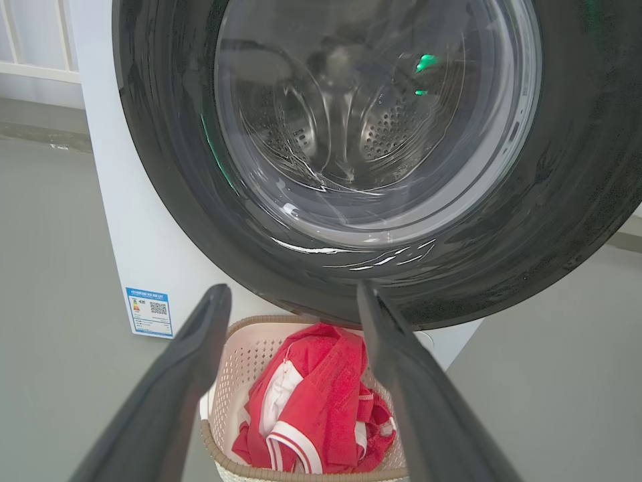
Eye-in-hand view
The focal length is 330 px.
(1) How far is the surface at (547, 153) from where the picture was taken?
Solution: Maybe 31.9 centimeters.
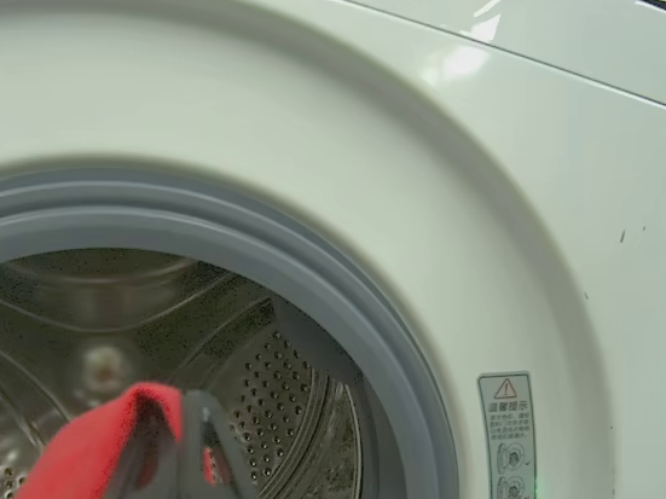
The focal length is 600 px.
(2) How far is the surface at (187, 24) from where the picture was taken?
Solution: Maybe 19.9 centimeters.
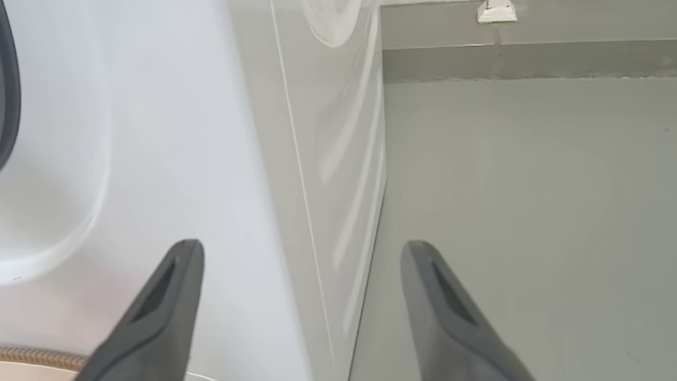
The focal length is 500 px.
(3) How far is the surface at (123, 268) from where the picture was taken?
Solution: Maybe 30.6 centimeters.
